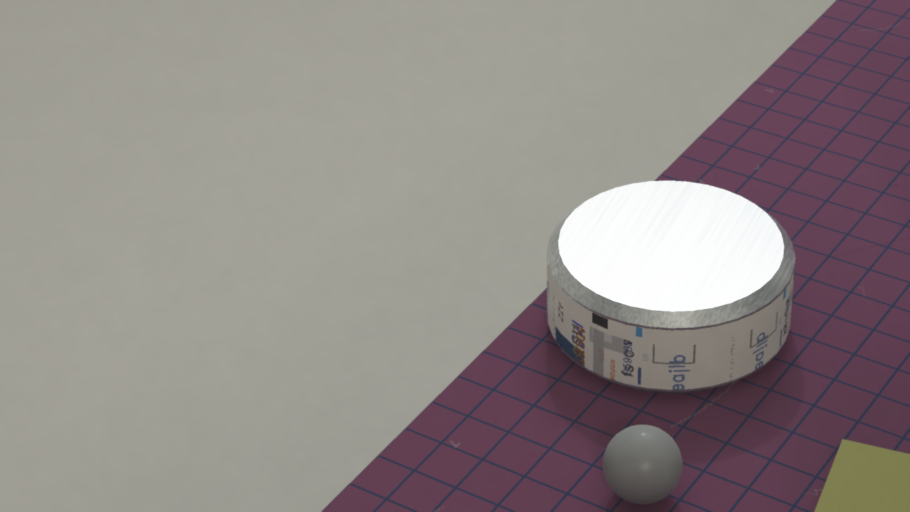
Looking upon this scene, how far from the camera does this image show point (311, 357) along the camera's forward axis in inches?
71.13

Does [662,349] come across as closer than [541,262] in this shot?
Yes

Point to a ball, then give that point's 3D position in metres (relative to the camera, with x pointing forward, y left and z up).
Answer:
[642,464], at (0.672, -0.058, -0.065)

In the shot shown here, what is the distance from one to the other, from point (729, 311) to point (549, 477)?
0.268ft

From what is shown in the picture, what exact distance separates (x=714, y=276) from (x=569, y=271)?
0.049 m

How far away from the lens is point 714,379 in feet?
2.381

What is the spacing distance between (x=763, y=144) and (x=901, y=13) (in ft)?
0.405

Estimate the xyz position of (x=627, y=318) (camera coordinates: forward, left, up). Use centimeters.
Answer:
(71.4, -5.7, -2.1)

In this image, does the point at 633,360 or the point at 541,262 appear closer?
the point at 633,360

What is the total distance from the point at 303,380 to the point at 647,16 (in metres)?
0.672

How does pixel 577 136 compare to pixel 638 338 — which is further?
pixel 577 136

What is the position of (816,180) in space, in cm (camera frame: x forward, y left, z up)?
(83.4, -13.9, 2.9)

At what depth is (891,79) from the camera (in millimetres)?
893

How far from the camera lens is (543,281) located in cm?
188.4

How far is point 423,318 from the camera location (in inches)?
72.64

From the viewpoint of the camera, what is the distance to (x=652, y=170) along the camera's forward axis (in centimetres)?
202.0

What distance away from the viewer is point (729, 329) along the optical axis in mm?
715

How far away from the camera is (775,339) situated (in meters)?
0.736
